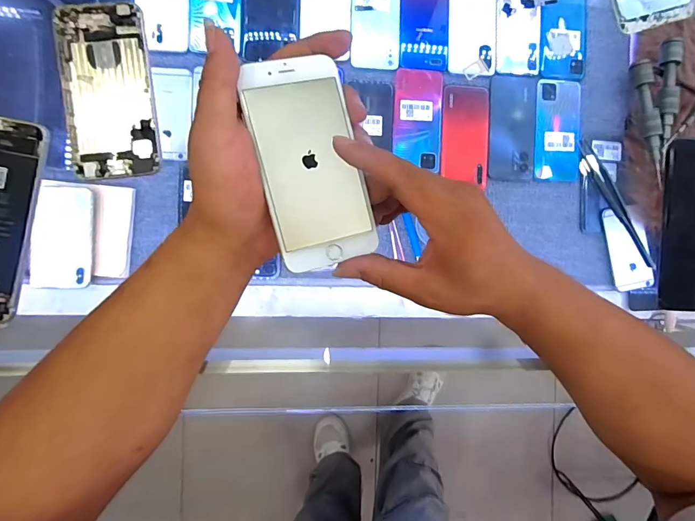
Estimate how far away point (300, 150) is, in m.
0.25
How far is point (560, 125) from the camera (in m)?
0.62
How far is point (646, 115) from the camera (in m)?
0.34
